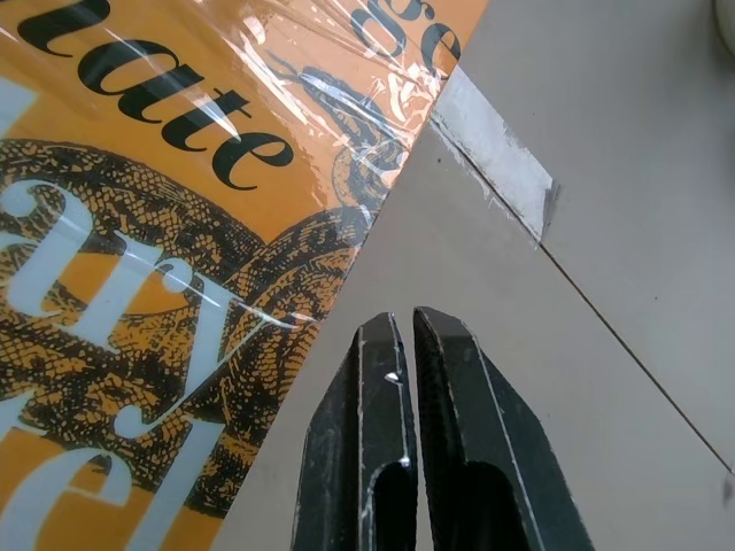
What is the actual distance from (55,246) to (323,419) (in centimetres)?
6.7

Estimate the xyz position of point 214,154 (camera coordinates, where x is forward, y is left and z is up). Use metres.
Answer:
(0.107, 0.035, 0.029)

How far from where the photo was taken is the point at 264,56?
4.57 inches

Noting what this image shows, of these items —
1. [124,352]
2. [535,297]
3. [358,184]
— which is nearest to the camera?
[124,352]

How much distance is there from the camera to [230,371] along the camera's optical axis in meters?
0.101

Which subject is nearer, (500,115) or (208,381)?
(208,381)

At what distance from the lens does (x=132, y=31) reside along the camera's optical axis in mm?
104

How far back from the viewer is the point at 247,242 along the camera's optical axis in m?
0.108

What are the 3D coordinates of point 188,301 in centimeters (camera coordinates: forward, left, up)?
(10.0, 3.8, -0.6)

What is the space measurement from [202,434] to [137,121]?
0.071m

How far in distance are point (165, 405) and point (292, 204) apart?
0.176 ft

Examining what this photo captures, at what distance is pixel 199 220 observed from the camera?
0.106m

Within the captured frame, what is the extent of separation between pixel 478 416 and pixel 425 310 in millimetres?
29

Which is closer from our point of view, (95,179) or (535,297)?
(95,179)

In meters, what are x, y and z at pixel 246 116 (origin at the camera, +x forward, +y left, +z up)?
(0.112, 0.029, 0.039)

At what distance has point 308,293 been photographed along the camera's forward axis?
0.111 meters

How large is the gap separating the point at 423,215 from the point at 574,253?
7.6 cm

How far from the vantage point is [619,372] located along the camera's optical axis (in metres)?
0.189

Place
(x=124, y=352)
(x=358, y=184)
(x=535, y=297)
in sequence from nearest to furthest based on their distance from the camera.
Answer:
1. (x=124, y=352)
2. (x=358, y=184)
3. (x=535, y=297)

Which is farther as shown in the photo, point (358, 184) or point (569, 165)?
point (569, 165)

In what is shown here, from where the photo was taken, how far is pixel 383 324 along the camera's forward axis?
0.086m

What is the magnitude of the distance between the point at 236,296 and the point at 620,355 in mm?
164

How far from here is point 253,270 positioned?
10.8cm
